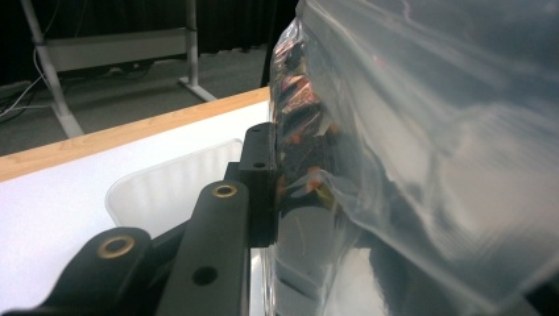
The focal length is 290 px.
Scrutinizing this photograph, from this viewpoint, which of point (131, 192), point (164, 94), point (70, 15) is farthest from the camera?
point (164, 94)

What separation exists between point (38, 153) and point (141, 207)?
25.2 cm

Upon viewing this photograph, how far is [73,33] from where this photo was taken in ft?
5.120

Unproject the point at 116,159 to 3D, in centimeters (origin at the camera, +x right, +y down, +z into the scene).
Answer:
(-20.0, 0.2, 35.0)

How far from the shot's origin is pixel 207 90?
76.11 inches

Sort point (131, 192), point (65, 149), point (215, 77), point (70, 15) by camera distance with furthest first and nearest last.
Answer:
point (215, 77)
point (70, 15)
point (65, 149)
point (131, 192)

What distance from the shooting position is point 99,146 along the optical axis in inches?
14.94

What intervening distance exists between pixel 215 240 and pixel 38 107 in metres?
1.986

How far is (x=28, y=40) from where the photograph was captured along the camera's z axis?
1530 mm

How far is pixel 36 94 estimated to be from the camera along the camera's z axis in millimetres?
1616

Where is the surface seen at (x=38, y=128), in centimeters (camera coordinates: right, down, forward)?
(-121.3, -15.1, 142.9)

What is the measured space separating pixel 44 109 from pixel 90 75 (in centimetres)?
39.6

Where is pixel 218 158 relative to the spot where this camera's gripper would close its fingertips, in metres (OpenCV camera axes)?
(-0.060, 0.005, 0.149)

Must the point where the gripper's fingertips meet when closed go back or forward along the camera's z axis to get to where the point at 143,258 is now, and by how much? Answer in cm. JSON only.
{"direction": "back", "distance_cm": 4.8}

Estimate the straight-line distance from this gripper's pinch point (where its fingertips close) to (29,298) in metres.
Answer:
0.250

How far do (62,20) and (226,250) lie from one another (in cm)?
197.3

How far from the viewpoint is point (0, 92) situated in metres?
1.563

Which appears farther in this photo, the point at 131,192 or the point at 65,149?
the point at 65,149

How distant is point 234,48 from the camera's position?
2.527 m

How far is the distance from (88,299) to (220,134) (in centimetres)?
38.6

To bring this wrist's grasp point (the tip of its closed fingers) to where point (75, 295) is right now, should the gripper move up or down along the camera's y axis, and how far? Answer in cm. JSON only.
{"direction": "down", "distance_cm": 2.9}

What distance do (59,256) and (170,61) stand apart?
7.396ft

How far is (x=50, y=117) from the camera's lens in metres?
1.505

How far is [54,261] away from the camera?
0.794 feet

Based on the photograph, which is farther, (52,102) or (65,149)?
(52,102)

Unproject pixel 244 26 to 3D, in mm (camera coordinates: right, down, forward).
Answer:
(-304, -1138, 2468)

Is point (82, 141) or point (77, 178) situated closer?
point (77, 178)
